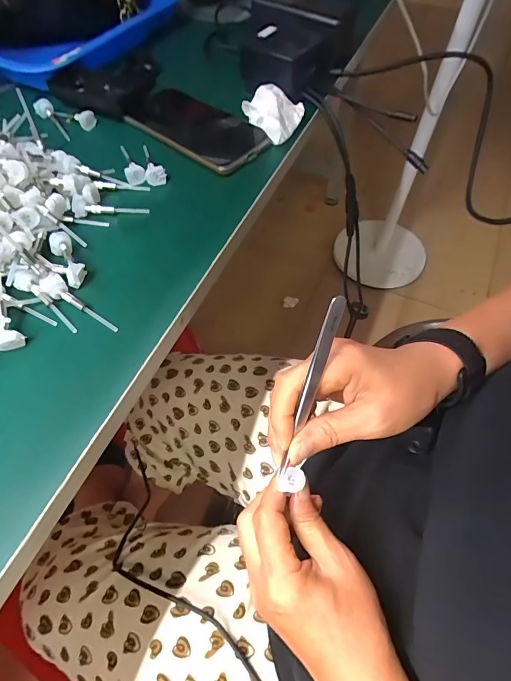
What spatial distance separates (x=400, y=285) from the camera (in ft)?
3.741

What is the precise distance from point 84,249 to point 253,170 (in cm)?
18.1

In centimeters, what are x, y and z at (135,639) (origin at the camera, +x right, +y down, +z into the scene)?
(-11.6, 28.8, 36.9)

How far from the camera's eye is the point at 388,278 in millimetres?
1132

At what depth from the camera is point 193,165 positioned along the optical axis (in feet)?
1.265

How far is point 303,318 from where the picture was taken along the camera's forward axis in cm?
128.1

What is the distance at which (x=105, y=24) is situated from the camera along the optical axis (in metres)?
0.507

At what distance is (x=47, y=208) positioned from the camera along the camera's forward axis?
1.064ft

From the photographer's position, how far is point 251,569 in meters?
0.244

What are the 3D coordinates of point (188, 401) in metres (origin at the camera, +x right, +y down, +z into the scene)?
(-0.092, 0.084, 0.524)

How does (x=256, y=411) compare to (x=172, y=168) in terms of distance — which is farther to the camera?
(x=256, y=411)

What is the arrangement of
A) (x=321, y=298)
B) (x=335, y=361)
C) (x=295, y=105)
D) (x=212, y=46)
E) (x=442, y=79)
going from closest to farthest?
1. (x=335, y=361)
2. (x=295, y=105)
3. (x=212, y=46)
4. (x=442, y=79)
5. (x=321, y=298)

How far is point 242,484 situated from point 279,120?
0.409m

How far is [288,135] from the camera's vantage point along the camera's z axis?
0.388m

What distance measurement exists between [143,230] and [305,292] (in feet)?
3.131

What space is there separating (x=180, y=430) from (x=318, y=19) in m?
0.521

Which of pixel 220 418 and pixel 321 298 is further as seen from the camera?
pixel 321 298

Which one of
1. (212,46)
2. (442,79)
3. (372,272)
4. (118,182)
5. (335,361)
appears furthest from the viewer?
(372,272)

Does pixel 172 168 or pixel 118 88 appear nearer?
pixel 172 168

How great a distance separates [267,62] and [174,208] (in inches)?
7.87

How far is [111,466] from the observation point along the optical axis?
0.828 metres

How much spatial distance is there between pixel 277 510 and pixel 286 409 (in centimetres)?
7.0

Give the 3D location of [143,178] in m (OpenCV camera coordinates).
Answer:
(-0.108, -0.156, 0.368)
